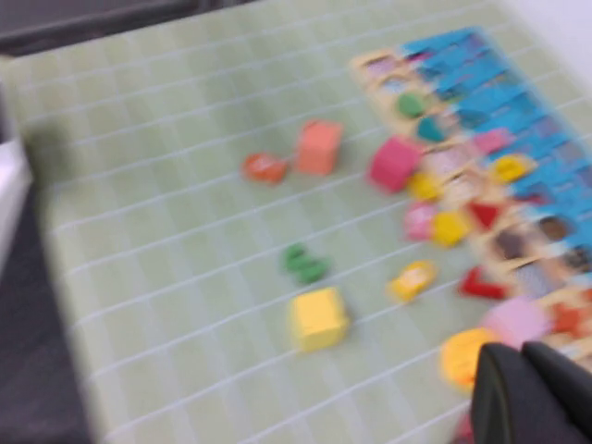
What's the depth of the spot at pixel (377, 307) in this frame?
0.477 m
Let me check the distance from the spot at pixel (546, 86) to the spot at (462, 355).
0.377 m
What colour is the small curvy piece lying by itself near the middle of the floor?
Green
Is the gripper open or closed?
It can't be told for sure, because only a dark part at the lower right edge is in view.
0.9 m — is the spot at (462, 355) closer than that to the camera?
yes
Give me the depth of the spot at pixel (262, 186).
0.538 m
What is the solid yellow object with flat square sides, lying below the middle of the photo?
It is a toy block shaped like a cube.
